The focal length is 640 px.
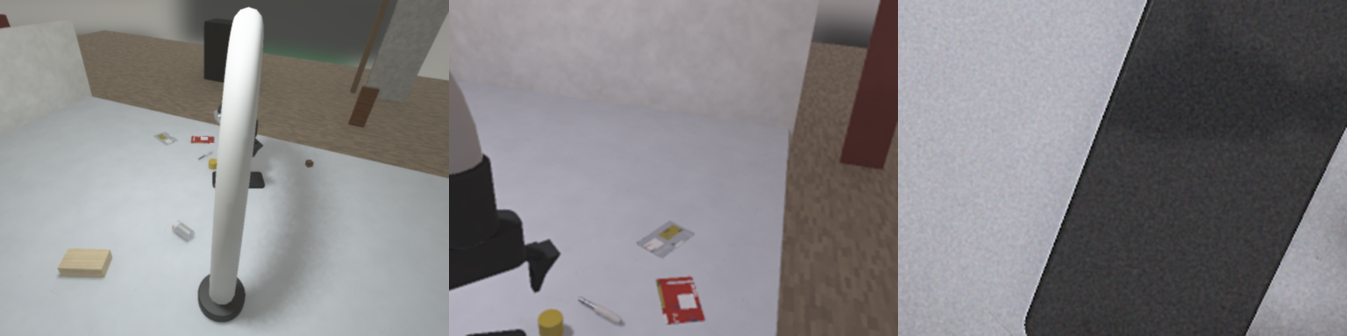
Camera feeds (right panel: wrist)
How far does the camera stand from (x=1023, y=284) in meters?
0.24

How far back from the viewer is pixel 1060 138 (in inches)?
8.65

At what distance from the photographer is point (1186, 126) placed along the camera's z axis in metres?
0.21

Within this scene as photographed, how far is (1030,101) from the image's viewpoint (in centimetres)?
21.7

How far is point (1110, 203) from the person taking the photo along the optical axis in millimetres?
216

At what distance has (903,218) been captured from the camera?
0.767 feet

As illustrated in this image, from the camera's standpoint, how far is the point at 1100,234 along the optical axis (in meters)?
0.22

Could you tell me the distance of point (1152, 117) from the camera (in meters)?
0.21
